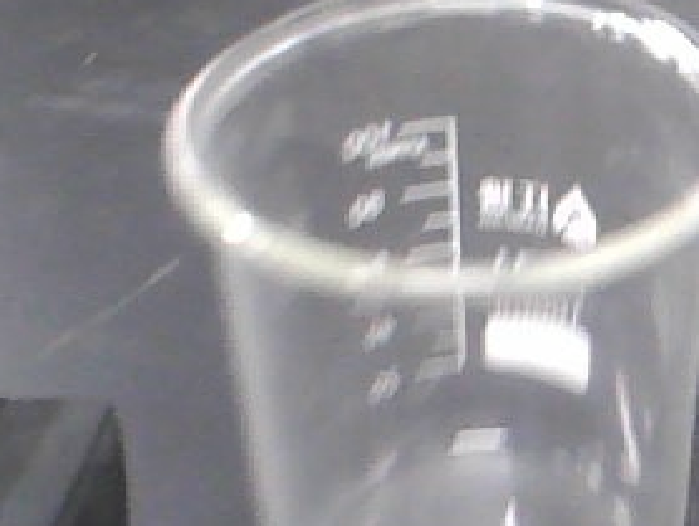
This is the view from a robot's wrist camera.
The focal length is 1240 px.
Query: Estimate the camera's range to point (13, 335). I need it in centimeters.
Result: 21.9 cm
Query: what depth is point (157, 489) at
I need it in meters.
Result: 0.190 m
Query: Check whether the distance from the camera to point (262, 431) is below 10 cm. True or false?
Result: False
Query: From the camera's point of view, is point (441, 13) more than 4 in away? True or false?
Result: True
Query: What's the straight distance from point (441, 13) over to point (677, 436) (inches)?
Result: 3.3 in
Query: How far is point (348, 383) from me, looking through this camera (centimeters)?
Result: 18.1 cm
